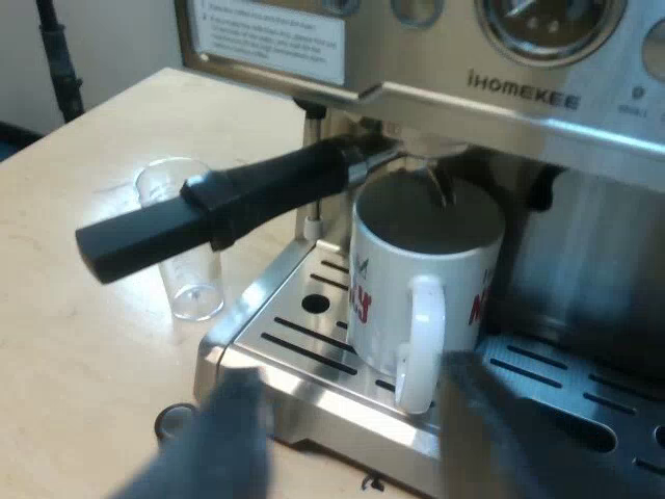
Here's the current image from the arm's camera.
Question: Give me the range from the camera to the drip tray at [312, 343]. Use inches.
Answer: about 15.2in

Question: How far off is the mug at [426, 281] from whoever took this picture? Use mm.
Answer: about 311mm

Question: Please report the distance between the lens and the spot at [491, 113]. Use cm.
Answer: about 23.2cm

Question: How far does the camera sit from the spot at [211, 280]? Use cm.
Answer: about 46.1cm

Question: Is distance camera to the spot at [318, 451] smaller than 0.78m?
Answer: yes

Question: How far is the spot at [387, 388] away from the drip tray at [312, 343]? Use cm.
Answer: about 5.5cm

